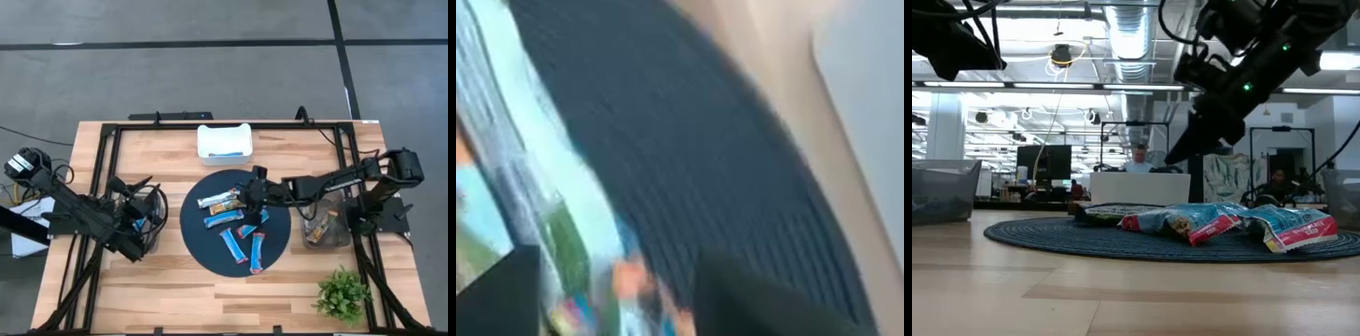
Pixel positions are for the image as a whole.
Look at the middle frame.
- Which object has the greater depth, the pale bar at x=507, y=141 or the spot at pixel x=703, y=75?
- The farther one is the spot at pixel x=703, y=75.
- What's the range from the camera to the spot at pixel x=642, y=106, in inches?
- 9 in, roughly.
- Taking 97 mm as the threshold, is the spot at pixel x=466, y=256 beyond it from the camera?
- yes
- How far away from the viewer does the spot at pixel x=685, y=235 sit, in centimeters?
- About 22 cm.
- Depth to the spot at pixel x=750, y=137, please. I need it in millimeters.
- It's 255 mm away.
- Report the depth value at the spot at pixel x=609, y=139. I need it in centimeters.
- 23 cm from the camera.
